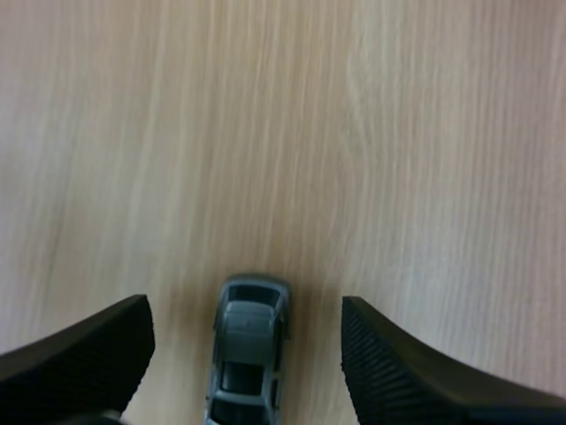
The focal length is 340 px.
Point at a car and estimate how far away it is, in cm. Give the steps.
Location: (246, 359)
Edge pixels: (213, 347), (281, 354)
Span in the image = sqrt((281 - 213)^2 + (354 - 347)^2) = 68 px
Actual span ≈ 2.3 cm
Depth = focal length * actual span / span in the image = 340 * 2.3 / 68 = 11.5 cm
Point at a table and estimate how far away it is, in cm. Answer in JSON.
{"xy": [371, 133], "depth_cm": 13.6}
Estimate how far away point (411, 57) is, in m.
0.14
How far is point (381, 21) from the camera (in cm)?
13.8
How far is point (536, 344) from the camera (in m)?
0.13
